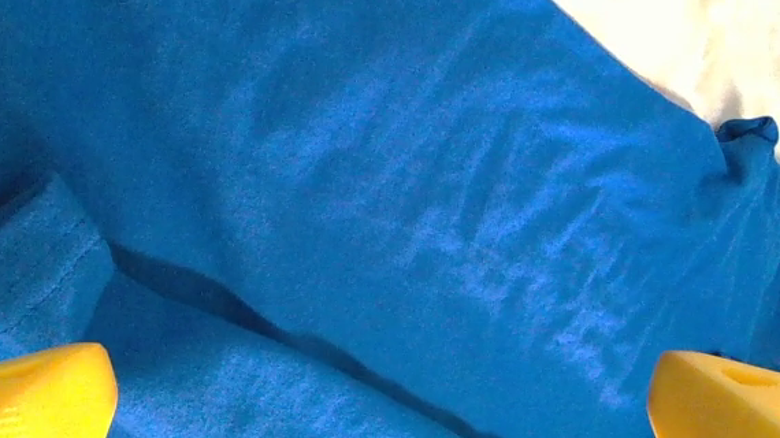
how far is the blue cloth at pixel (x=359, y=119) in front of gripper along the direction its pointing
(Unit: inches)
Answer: 4.3in
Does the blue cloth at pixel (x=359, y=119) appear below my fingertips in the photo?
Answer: no
